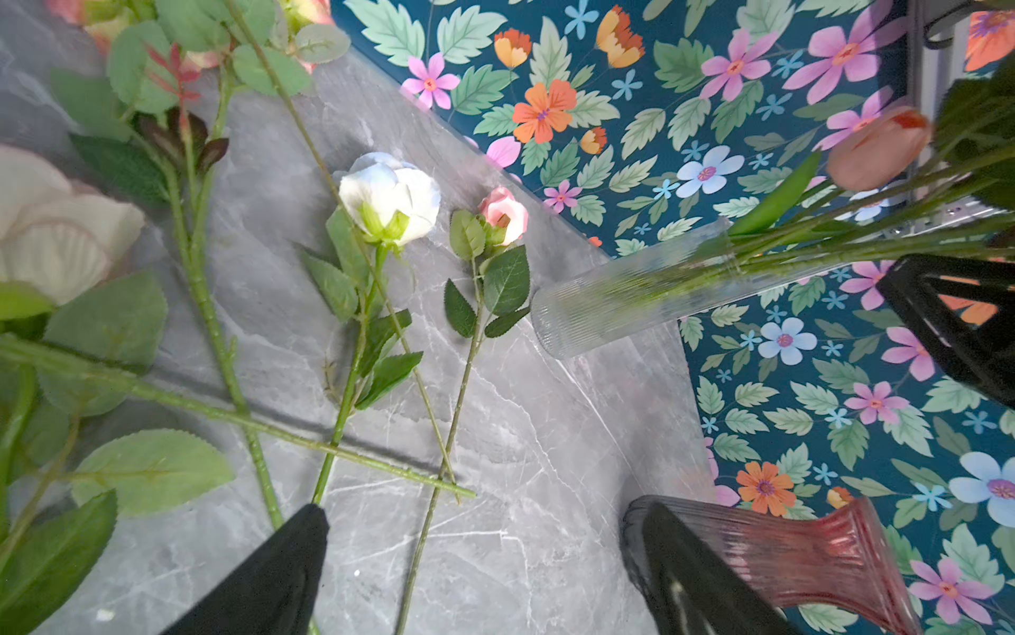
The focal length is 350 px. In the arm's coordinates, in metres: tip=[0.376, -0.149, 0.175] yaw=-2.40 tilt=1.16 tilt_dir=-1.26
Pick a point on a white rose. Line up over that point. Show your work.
White rose: at (382, 181)
Going straight down, the gripper lands at: (290, 528)
Error right in the image ≈ -0.011 m, ignoring height (the point only appears right of the landing spot because of the viewpoint)
Error up in the image ≈ 0.198 m
Image right, in the arm's axes = (cos(yaw), sin(yaw)) = (cos(-2.40), sin(-2.40)) = (-0.737, -0.675)
Image up, in the arm's axes = (-sin(yaw), cos(yaw)) = (0.675, -0.737)
Move = error right × image right + error up × image up = -0.011 × (-0.737, -0.675) + 0.198 × (0.675, -0.737) = (0.142, -0.139) m
Target = tip + move = (0.376, -0.149) + (0.142, -0.139) = (0.518, -0.288) m
Distance to move = √(0.142² + (-0.139)²) = 0.199 m
Already lined up (within 0.02 m)? 0.199 ≥ 0.02, so no
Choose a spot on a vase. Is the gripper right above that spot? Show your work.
Vase: at (682, 276)
Going straight down, the gripper lands at: (290, 528)
Error right in the image ≈ 0.234 m
Error up in the image ≈ 0.189 m
Image right, in the arm's axes = (cos(yaw), sin(yaw)) = (cos(-2.40), sin(-2.40)) = (-0.737, -0.675)
Image up, in the arm's axes = (-sin(yaw), cos(yaw)) = (0.675, -0.737)
Move = error right × image right + error up × image up = 0.234 × (-0.737, -0.675) + 0.189 × (0.675, -0.737) = (-0.045, -0.297) m
Target = tip + move = (0.376, -0.149) + (-0.045, -0.297) = (0.331, -0.446) m
Distance to move = √((-0.045)² + (-0.297)²) = 0.300 m
Lined up (within 0.02 m)? 0.300 ≥ 0.02, so no
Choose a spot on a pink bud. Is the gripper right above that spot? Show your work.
Pink bud: at (875, 153)
Going straight down, the gripper lands at: (290, 528)
Error right in the image ≈ 0.165 m
Error up in the image ≈ 0.167 m
Image right, in the arm's axes = (cos(yaw), sin(yaw)) = (cos(-2.40), sin(-2.40)) = (-0.737, -0.675)
Image up, in the arm's axes = (-sin(yaw), cos(yaw)) = (0.675, -0.737)
Move = error right × image right + error up × image up = 0.165 × (-0.737, -0.675) + 0.167 × (0.675, -0.737) = (-0.009, -0.234) m
Target = tip + move = (0.376, -0.149) + (-0.009, -0.234) = (0.367, -0.383) m
Distance to move = √((-0.009)² + (-0.234)²) = 0.234 m
Lined up (within 0.02 m)? 0.234 ≥ 0.02, so no
